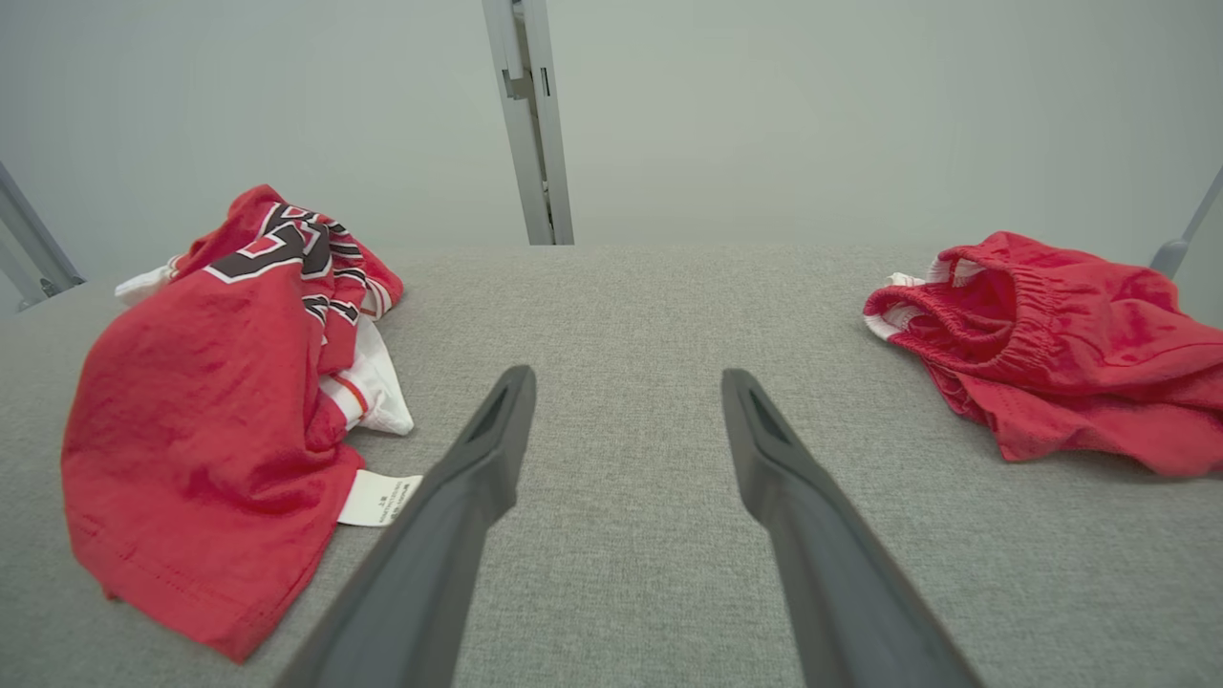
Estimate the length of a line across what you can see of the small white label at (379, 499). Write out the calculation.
Real size ≈ 2.3 cm
Opposite edges: (377, 525), (382, 476)
Size in the image = √((382 - 377)² + (525 - 476)²) = 49 px
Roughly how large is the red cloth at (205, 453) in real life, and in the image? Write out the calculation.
Real size ≈ 21.1 cm
Opposite edges: (129, 602), (327, 218)
Size in the image = √((327 - 129)² + (602 - 218)²) = 432 px
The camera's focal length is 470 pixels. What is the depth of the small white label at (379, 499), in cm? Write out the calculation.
Distance from the camera = focal length × real size / size in the image = 470 × 2.3 / 49 = 22.1 cm
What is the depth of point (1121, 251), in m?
0.699
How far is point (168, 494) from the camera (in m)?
0.204
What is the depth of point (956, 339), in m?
0.250
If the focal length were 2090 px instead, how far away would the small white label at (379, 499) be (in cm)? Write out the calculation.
Distance from the camera = focal length × real size / size in the image = 2090 × 2.3 / 49 = 98.1 cm
